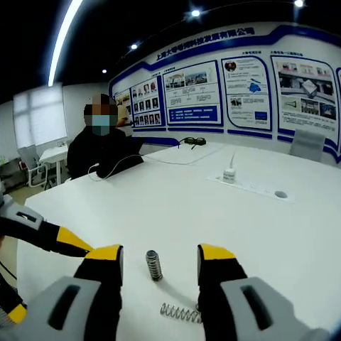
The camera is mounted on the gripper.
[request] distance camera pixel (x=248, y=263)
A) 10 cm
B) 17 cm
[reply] B
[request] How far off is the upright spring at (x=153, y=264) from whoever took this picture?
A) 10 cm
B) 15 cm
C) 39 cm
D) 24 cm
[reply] B
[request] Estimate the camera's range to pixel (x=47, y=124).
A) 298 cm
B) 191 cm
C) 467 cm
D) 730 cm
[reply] A
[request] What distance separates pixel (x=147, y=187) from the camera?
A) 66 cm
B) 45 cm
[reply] B
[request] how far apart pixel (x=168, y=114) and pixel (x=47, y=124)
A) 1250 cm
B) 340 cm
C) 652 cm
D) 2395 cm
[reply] B
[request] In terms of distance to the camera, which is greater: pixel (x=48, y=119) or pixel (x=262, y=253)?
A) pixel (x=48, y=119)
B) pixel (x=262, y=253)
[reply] A
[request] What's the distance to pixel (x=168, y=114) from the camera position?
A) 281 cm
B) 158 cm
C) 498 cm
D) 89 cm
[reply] A
